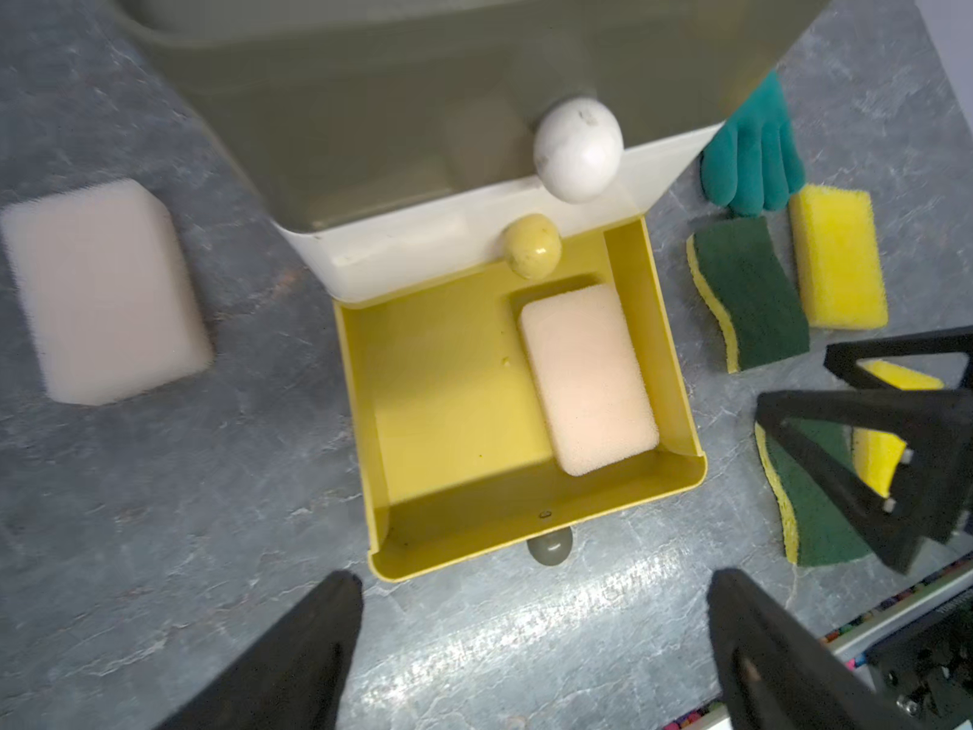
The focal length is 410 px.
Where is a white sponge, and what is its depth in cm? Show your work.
Pixel: (91, 244)
Opposite edges: (76, 191), (136, 393)
Span in pixels = sqrt((136 - 76)^2 + (393 - 191)^2) = 211 px
Real span ≈ 11.4 cm
Distance from the camera = focal length * real span / span in pixels = 410 * 11.4 / 211 = 22.2 cm
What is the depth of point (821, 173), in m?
0.387
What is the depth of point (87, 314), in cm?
22.6
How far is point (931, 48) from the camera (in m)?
0.446
